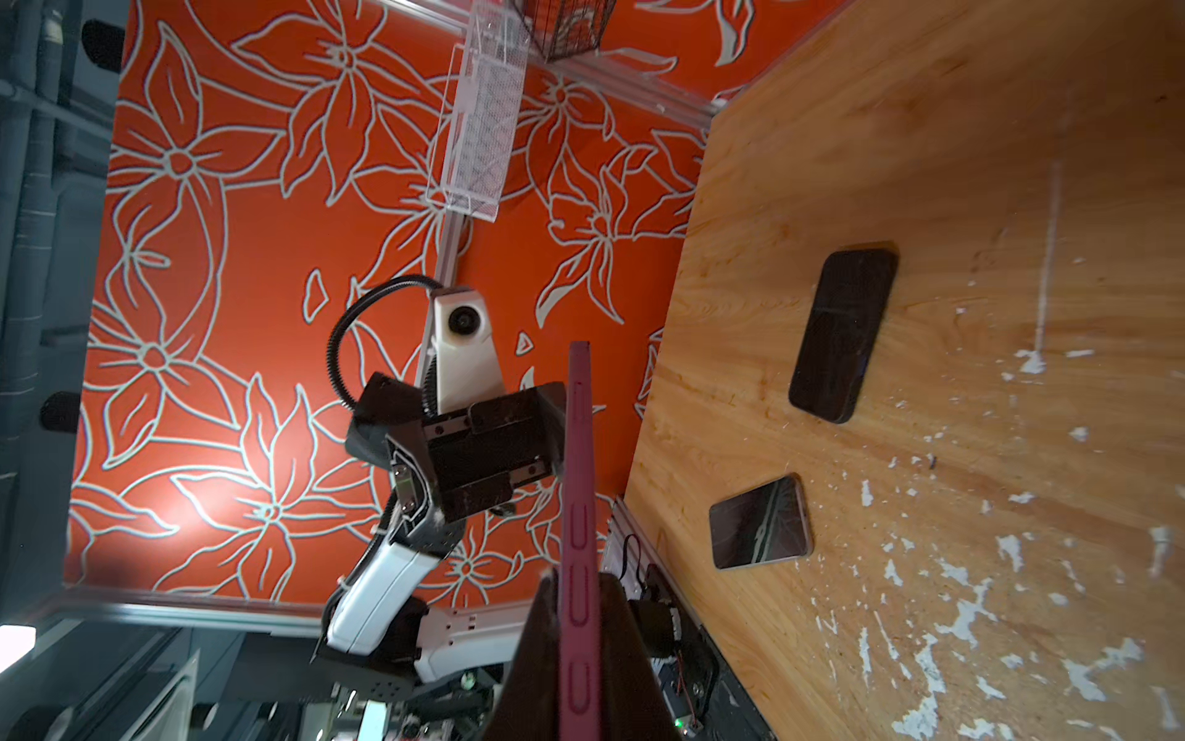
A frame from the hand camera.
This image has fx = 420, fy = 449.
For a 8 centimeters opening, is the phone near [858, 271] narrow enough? yes
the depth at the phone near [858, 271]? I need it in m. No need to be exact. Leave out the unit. 0.38
